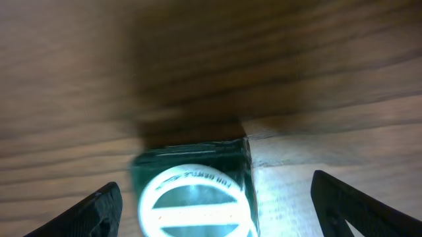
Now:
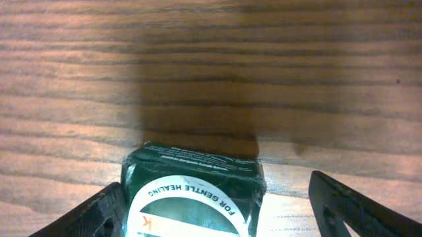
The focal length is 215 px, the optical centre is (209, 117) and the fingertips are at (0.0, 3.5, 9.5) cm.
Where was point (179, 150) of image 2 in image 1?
[173, 147]
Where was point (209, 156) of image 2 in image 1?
[199, 144]
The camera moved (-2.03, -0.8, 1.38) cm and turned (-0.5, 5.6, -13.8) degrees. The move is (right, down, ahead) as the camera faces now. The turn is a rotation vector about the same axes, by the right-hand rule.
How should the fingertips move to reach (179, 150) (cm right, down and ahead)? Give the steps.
In image 1: (173, 147)
Lens distortion: small
Without the rotation = (173, 147) rotated by (0.5, -5.6, 13.8) degrees = (145, 134)
Parallax in x = 145 - 179 = -34 px
Pixels from centre = 145 - 209 = -64 px
Depth = (focal length · move right - pixels from centre · move ahead) / parallax = (215 · (-2.03) - (-64) · 1.38) / (-34) = (-436.45 - (-88.32)) / (-34) = -348.13 / (-34) = 10.2 cm
Right of the camera = (x - centre x) · depth / focal length = (179 - 209) · 10.2 / 215 = -1.4 cm
Down from the camera = (y - centre y) · depth / focal length = (150 - 117) · 10.2 / 215 = 1.6 cm
Offset = (right, down, depth) - fingertips = (-1.4, 1.6, 10.2) - (0.0, 3.5, 9.5) = (-1.4, -1.9, 0.7) cm
Would the fingertips close on that exact spot? maybe
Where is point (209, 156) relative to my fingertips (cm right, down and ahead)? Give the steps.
In image 1: (199, 144)
Lens distortion: small
Without the rotation = (199, 144) rotated by (0.5, -5.6, 13.8) degrees = (172, 137)
Parallax in x = 172 - 209 = -37 px
Pixels from centre = 172 - 209 = -37 px
Depth = (focal length · move right - pixels from centre · move ahead) / parallax = (215 · (-2.03) - (-37) · 1.38) / (-37) = (-436.45 - (-51.06)) / (-37) = -385.39 / (-37) = 10.4 cm
Right of the camera = (x - centre x) · depth / focal length = (209 - 209) · 10.4 / 215 = 0.0 cm
Down from the camera = (y - centre y) · depth / focal length = (156 - 117) · 10.4 / 215 = 1.9 cm
Offset = (right, down, depth) - fingertips = (0.0, 1.9, 10.4) - (0.0, 3.5, 9.5) = (0.0, -1.6, 0.9) cm
Would the fingertips close on that exact spot? no
